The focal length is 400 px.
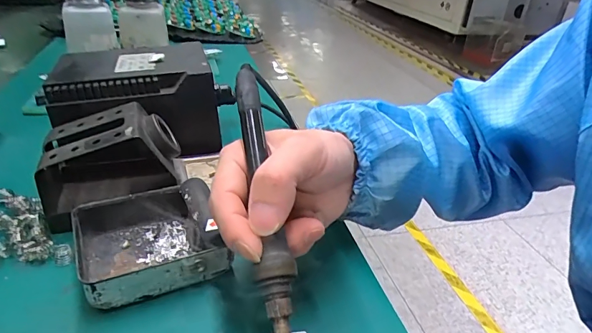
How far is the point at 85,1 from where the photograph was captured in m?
0.458

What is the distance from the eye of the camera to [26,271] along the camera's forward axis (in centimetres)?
26.1

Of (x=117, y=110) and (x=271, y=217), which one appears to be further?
(x=117, y=110)

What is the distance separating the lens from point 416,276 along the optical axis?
130.8 centimetres

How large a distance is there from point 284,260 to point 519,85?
0.257 metres

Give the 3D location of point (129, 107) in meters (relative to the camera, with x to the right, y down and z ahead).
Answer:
(-0.135, -0.048, 0.325)

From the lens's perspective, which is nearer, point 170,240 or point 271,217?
point 271,217

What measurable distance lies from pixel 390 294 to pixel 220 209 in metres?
1.117

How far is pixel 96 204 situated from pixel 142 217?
34 millimetres

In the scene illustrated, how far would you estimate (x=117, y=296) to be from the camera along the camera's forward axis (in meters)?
0.235

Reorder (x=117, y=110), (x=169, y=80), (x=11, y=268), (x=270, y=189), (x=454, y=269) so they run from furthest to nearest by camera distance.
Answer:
(x=454, y=269), (x=169, y=80), (x=117, y=110), (x=11, y=268), (x=270, y=189)

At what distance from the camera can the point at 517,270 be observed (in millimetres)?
1336

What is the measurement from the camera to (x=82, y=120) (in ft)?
1.054

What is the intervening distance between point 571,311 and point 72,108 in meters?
1.398

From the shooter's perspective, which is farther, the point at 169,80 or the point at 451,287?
the point at 451,287

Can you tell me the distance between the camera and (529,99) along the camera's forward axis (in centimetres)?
30.5

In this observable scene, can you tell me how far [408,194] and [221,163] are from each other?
143 millimetres

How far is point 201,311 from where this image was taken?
0.795 feet

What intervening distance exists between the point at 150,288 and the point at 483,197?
0.969 feet

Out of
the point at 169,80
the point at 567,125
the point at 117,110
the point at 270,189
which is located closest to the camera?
the point at 270,189

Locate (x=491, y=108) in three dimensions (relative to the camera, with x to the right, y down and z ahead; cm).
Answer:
(16.1, -4.8, 32.9)

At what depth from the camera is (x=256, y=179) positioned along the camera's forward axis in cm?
19.9

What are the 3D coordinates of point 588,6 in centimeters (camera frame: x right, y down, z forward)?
(20.2, -11.0, 27.7)
